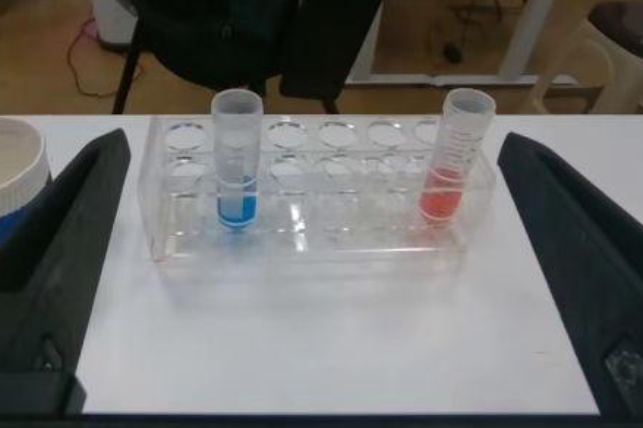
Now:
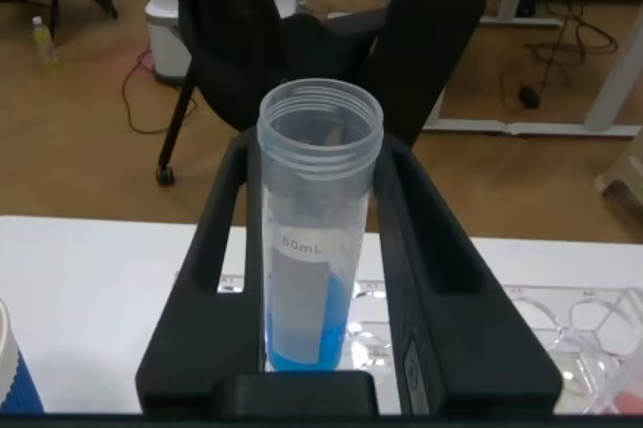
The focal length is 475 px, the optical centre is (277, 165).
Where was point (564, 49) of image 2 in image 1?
[483, 10]
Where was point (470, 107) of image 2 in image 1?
[400, 64]
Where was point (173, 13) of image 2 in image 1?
out of view
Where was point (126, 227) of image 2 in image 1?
[106, 123]
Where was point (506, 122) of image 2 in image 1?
[431, 75]
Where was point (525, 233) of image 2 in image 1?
hidden
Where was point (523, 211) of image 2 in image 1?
hidden
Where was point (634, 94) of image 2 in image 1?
[542, 49]
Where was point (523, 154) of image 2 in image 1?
hidden
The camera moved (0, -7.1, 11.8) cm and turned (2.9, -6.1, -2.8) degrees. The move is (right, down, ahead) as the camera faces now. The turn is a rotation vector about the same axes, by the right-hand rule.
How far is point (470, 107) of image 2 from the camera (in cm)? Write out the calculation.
Same point in image 1: (400, 64)
Lens distortion: small
Without the rotation = (400, 64) rotated by (-2.9, 6.1, 2.8) degrees = (459, 93)
Disparity in y = 93 − 107 = -14 px
Pixels from centre = 93 − 165 = -72 px
Depth = (focal length × move down − pixels from centre × move ahead) ÷ disparity = (475 × (-7.1) − (-72) × 11.8) ÷ (-14) = (-3372.5 − (-849.6)) ÷ (-14) = -2522.9 ÷ (-14) = 180.2 cm
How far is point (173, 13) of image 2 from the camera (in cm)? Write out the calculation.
Same point in image 1: out of view, so can't triangulate
Depth ≈ 175.3 cm
